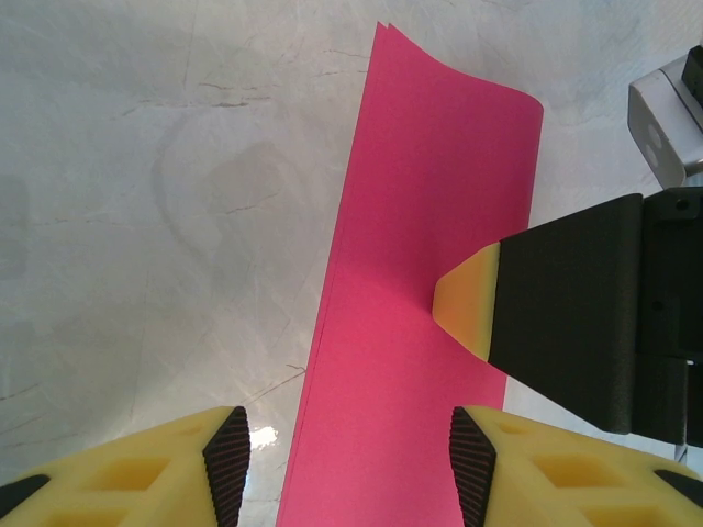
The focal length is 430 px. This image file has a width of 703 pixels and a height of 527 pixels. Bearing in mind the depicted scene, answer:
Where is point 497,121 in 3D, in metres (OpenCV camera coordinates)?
(0.072, -0.068, 0.203)

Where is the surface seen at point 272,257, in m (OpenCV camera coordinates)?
(-0.021, -0.002, 0.125)

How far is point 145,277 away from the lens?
0.332 feet

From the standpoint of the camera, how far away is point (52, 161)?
0.09 metres

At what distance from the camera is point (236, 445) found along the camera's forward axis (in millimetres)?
85

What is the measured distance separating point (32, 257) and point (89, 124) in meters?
0.03

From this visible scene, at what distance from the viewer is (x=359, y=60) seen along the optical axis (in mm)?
142

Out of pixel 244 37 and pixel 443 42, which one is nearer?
pixel 244 37

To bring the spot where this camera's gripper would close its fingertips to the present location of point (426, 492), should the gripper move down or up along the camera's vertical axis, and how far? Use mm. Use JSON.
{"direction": "down", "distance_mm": 62}

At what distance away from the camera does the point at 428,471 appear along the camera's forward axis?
183 millimetres

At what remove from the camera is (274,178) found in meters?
0.12

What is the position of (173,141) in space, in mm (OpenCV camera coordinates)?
(-41, -30, 103)

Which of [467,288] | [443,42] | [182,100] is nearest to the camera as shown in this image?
[182,100]

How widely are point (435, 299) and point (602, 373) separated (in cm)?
7.0

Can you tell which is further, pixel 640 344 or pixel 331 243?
pixel 331 243

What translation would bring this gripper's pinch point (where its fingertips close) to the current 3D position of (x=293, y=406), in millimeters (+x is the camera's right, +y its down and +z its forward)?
(-17, 9, 40)

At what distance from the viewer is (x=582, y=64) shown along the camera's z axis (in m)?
0.27

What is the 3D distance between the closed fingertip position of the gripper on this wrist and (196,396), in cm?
4.4

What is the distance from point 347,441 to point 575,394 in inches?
3.00

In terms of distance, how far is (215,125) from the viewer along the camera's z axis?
0.11 m

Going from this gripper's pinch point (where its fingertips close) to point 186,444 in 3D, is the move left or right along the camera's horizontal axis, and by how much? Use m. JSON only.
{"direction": "left", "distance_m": 0.028}

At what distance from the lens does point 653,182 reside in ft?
1.30

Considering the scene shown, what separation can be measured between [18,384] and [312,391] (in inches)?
3.05

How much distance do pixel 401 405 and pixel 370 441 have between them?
0.02 meters

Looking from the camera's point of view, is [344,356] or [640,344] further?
[344,356]

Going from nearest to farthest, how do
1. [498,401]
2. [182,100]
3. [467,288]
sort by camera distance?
[182,100] < [467,288] < [498,401]
